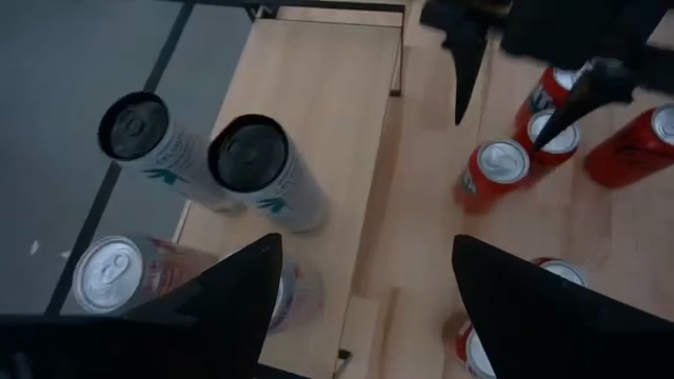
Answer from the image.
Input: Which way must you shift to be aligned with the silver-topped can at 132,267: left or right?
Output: left
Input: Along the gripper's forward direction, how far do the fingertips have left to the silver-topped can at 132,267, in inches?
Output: roughly 4.3 inches
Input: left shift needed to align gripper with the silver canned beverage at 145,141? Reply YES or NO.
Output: YES
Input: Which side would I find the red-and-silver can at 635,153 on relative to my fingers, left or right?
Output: right
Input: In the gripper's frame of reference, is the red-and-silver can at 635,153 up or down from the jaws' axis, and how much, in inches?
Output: down 1.3 inches
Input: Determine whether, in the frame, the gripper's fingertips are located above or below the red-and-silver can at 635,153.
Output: below
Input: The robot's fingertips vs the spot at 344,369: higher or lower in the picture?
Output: higher
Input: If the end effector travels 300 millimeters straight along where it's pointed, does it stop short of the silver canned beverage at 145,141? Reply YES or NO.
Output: NO
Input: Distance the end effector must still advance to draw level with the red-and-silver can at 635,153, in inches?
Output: roughly 11.2 inches
